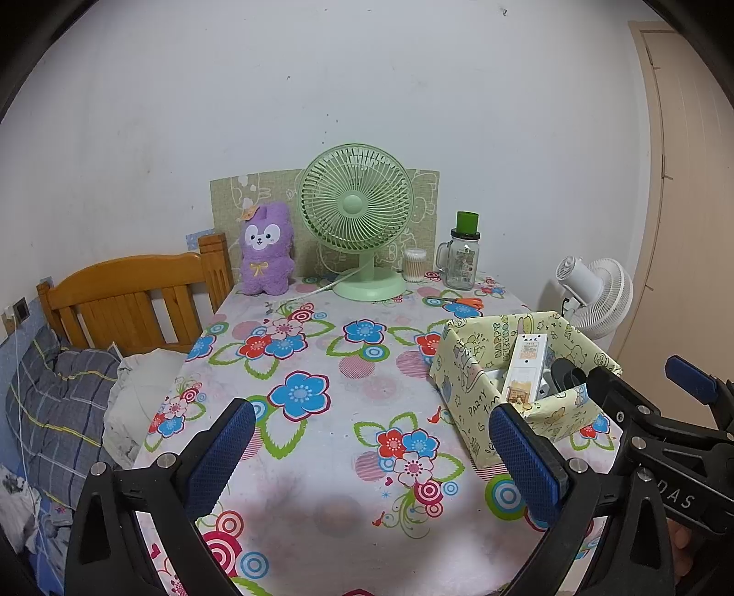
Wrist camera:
Query: Next: the surface at (414, 473) or the surface at (549, 146), which is closer to the camera?
Result: surface at (414, 473)
Query: Please report the distance between the lens and the surface at (322, 204). (in cm) A rough figure will do. Digits only.
Result: 48
Query: Determine whether the surface at (470, 121) is located at a distance greater than 90 centimetres from the camera. Reply YES or NO.
Result: NO
